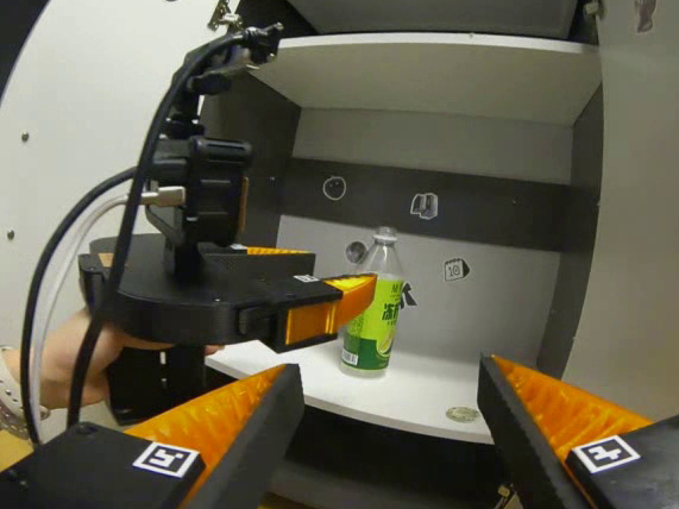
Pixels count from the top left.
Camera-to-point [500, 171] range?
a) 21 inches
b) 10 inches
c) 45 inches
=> a)
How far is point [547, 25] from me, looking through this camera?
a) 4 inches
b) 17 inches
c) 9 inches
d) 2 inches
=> b)
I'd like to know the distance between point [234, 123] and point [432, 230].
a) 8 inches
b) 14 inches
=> b)
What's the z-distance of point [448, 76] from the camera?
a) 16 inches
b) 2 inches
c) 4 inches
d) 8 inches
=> a)
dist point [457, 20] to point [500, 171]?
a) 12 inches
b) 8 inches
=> a)
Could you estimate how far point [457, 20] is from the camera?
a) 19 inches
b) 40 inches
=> a)
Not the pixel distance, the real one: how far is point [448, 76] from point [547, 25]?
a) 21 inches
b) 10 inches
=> b)
